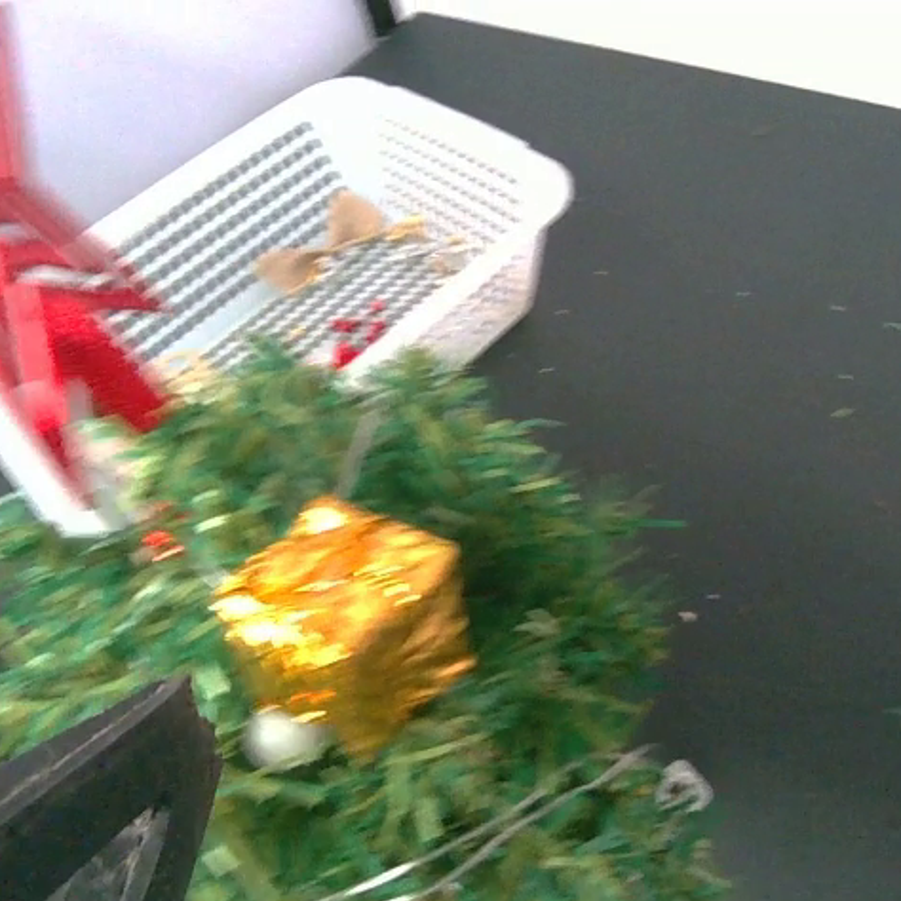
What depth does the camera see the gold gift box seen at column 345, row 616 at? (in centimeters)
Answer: About 12.3 centimeters.
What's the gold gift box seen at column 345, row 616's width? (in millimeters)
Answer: The gold gift box seen at column 345, row 616: about 47 millimeters.
